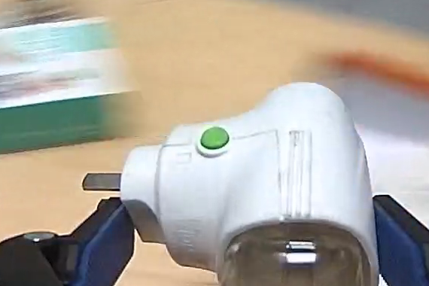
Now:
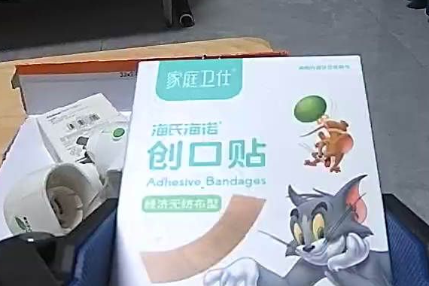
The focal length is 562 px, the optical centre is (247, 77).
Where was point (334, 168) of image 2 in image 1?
out of view
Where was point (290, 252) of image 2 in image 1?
out of view
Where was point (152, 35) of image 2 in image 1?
out of view
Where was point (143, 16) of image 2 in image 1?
out of view
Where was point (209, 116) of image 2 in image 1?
out of view
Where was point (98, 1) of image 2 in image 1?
out of view
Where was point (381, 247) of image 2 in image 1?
moved
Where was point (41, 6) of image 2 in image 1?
out of view
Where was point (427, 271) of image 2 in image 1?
on the gripper
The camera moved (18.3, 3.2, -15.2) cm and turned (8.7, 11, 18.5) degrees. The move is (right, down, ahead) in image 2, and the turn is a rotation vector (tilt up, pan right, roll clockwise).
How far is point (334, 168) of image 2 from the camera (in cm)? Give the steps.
Same point in image 1: out of view, so can't triangulate
Depth by eye ~ 13.2 cm
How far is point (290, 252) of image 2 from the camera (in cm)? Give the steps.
Same point in image 1: out of view, so can't triangulate
Depth by eye ~ 11.9 cm
